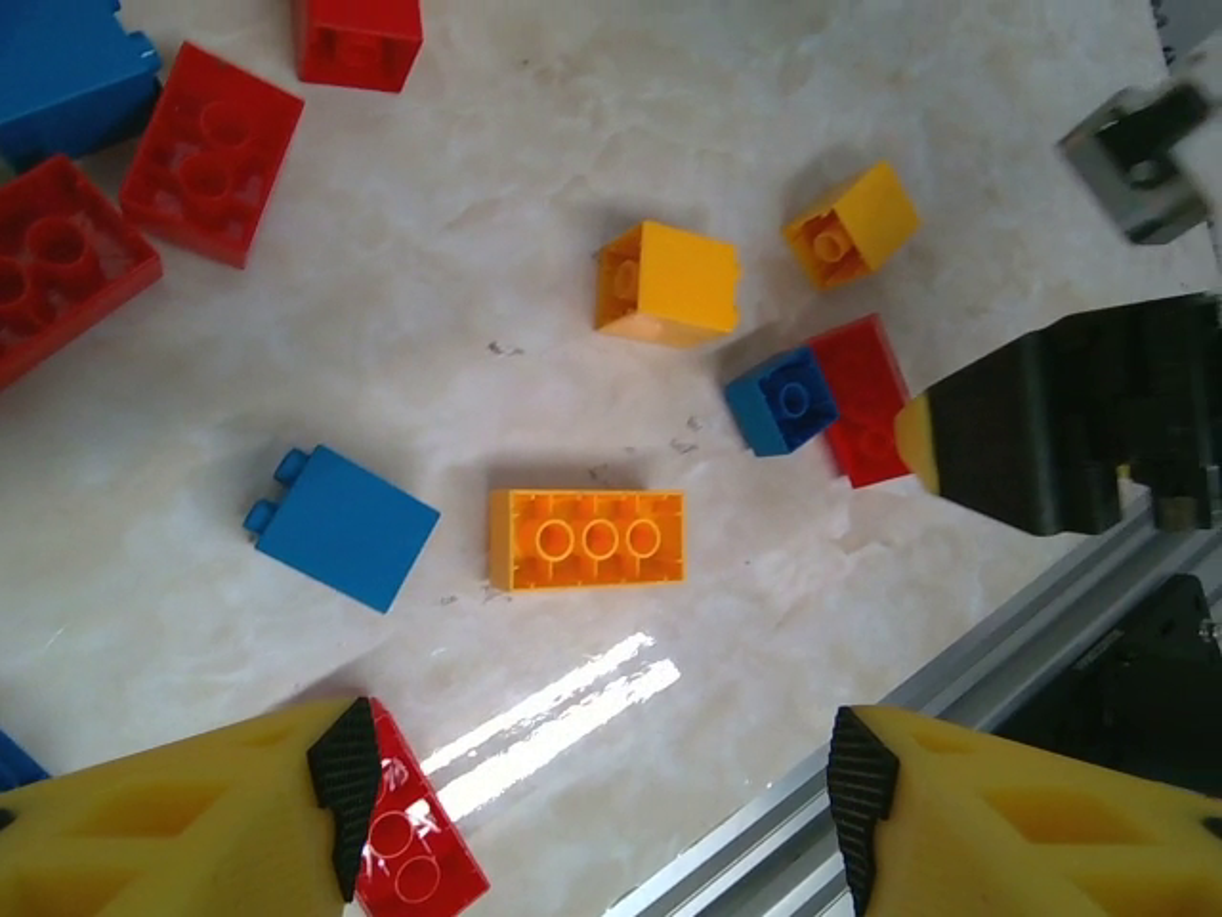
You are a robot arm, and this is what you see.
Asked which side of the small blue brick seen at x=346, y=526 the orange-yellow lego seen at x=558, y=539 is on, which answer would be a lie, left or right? left
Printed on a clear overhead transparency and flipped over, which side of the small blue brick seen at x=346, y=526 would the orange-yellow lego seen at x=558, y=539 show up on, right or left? left
